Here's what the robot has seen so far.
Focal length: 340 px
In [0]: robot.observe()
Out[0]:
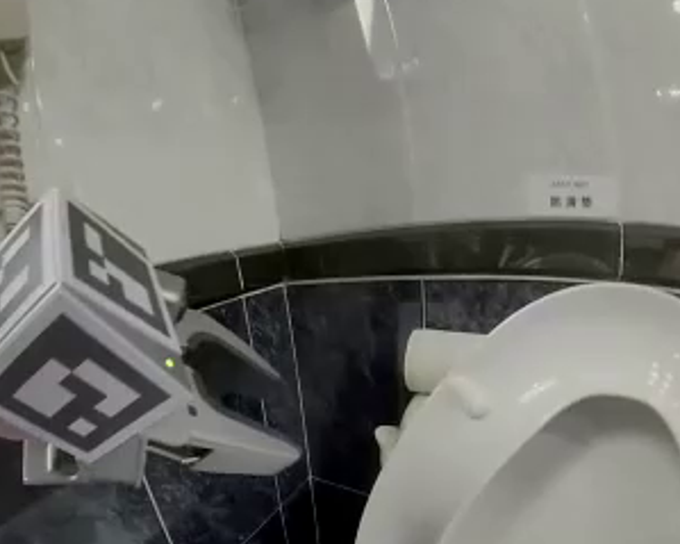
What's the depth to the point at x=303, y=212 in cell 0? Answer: I'd estimate 55.3 centimetres.
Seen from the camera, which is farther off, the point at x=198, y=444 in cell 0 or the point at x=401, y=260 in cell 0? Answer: I'd go with the point at x=401, y=260 in cell 0.
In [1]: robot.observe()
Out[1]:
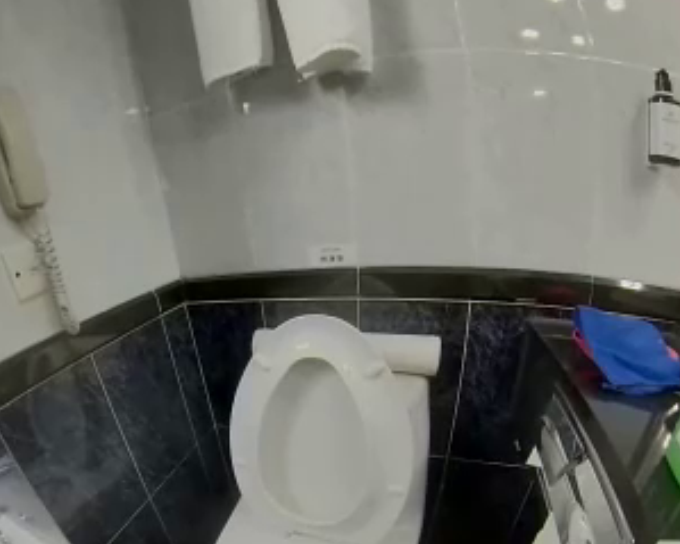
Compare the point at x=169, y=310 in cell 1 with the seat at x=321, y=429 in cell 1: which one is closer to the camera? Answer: The seat at x=321, y=429 in cell 1 is nearer.
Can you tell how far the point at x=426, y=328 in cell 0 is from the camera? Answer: About 48.6 centimetres.
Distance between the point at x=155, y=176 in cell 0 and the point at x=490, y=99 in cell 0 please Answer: 39.7 centimetres
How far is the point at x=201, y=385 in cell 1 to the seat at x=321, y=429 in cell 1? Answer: Somewhere around 48.9 centimetres.
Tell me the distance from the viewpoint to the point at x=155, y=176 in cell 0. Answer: Looks like 38.1 centimetres.
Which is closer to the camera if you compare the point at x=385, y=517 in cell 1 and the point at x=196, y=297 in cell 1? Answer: That would be the point at x=385, y=517 in cell 1.
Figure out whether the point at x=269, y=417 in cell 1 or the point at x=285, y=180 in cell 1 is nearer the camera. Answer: The point at x=269, y=417 in cell 1, I think.
